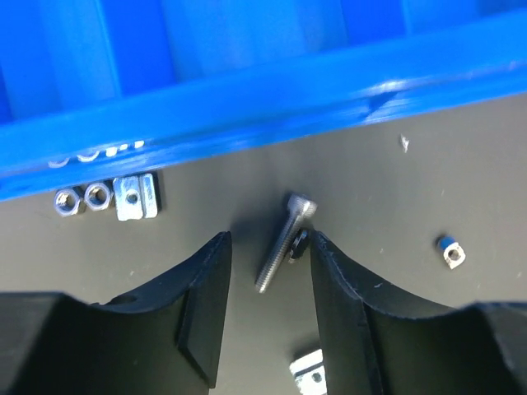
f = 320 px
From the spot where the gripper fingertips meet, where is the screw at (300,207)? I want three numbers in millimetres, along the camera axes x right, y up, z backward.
[14, 15, 2]

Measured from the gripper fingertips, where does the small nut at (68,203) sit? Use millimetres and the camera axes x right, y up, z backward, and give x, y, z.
[-99, 16, -8]

